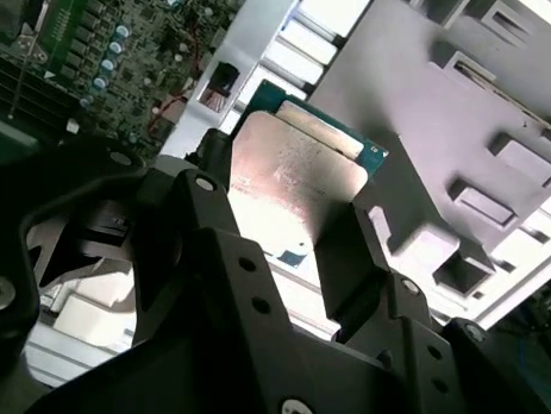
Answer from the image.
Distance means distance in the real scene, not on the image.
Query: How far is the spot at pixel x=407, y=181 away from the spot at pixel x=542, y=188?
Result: 16.4 centimeters
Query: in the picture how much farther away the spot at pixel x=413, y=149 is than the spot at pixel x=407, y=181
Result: 7.4 centimeters
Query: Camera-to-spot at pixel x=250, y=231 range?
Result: 15.8 centimeters
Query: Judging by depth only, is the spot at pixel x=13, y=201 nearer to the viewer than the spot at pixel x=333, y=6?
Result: Yes
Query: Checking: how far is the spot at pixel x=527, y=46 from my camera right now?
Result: 34.1 centimeters
